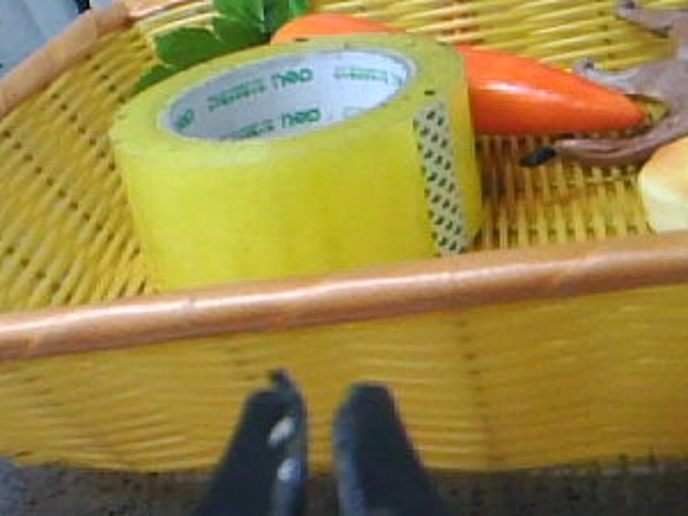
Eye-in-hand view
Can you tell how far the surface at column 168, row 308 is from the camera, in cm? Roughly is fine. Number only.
20
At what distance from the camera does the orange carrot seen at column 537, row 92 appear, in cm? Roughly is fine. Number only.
37
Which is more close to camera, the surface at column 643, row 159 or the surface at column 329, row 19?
surface at column 643, row 159
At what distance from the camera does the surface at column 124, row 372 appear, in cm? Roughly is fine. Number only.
22
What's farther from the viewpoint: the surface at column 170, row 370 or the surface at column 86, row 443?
surface at column 86, row 443
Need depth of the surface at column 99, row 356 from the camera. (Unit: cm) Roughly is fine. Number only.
22
